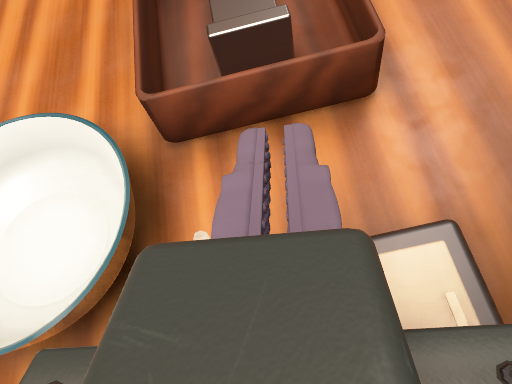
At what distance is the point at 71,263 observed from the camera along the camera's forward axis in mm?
251

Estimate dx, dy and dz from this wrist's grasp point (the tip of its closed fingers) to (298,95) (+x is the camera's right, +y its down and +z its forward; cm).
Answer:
(2.0, -4.4, 9.7)

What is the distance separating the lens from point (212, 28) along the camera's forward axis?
260 mm

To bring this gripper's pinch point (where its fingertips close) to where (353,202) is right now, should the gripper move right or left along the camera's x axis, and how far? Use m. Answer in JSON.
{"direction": "right", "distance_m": 0.052}

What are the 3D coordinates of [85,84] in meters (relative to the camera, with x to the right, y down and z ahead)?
(-0.145, -0.092, 0.335)

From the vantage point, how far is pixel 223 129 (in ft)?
0.926

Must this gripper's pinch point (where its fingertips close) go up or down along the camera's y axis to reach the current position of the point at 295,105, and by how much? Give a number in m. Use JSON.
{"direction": "up", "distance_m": 0.039}

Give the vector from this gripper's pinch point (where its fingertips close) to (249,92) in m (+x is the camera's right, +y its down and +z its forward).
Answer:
(-0.013, -0.044, 0.087)

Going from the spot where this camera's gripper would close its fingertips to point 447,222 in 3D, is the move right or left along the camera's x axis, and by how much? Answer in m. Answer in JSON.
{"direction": "right", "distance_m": 0.093}

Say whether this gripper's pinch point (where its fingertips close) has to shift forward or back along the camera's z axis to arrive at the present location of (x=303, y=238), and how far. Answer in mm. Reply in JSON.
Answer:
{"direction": "back", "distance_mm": 118}

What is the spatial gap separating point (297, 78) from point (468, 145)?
4.62 inches

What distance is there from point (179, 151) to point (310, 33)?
141 mm

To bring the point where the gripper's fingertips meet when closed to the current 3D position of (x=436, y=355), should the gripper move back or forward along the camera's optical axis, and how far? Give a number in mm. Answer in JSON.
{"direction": "back", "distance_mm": 110}

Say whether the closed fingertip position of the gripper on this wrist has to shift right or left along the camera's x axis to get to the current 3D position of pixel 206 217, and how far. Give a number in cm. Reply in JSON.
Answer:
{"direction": "left", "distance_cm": 4.1}

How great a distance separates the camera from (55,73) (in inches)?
13.71

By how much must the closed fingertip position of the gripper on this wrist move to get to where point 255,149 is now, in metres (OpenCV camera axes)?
(-0.009, 0.005, -0.022)

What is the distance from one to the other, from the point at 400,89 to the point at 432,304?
0.517 feet

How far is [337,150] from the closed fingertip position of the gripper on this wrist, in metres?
0.109

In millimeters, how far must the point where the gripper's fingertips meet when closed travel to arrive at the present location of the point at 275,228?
91

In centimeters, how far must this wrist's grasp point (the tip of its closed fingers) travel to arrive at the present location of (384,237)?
8.7
